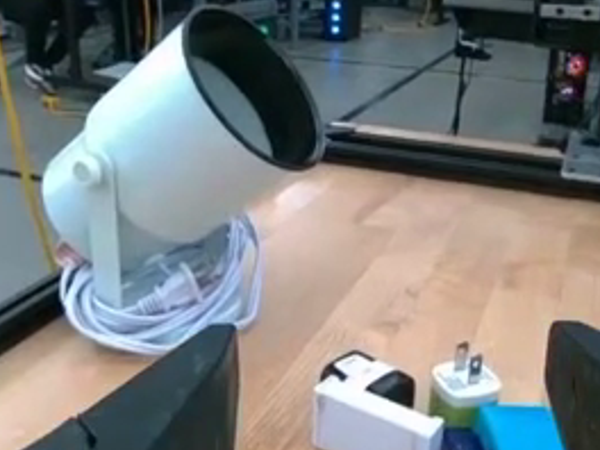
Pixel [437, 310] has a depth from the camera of 49.9 centimetres.
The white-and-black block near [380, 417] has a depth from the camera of 33.6 centimetres.
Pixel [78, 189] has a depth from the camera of 42.1 centimetres.
